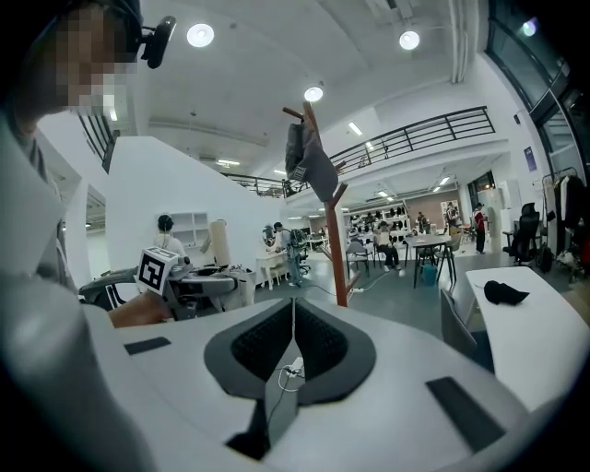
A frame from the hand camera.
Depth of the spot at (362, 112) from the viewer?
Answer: Approx. 3.6 m.
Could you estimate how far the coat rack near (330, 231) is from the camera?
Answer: Approx. 0.4 m.
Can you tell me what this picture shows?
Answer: A fisheye view of a bright, high-ceilinged workspace with people, tables and chairs, an upper level with railings, and a dark two-part gripper in the foreground.
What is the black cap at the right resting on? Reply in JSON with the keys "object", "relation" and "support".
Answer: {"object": "black cap", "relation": "on", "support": "white table"}
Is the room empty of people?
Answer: No, there are several people in the room.
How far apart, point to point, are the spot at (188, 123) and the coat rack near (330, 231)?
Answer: Approx. 6.7 m.
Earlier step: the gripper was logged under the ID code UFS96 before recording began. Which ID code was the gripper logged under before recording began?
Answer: The gripper was logged under the ID code UFS96.
